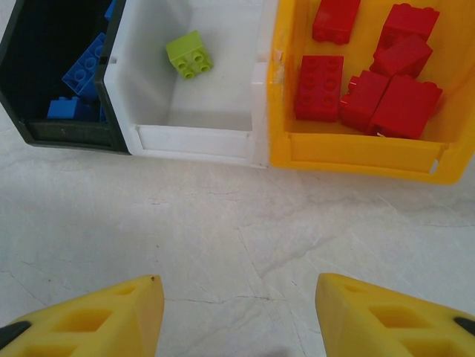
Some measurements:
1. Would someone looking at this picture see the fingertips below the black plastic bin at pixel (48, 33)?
Yes.
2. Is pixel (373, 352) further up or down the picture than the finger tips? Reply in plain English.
Pixel (373, 352) is further down in the picture.
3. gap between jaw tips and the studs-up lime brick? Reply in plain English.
Distance is 223 mm.
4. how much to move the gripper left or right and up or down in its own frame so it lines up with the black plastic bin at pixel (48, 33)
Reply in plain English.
Move the gripper 187 mm to the left and 76 mm up.
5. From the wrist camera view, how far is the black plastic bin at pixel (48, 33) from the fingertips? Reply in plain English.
323 mm from the fingertips.
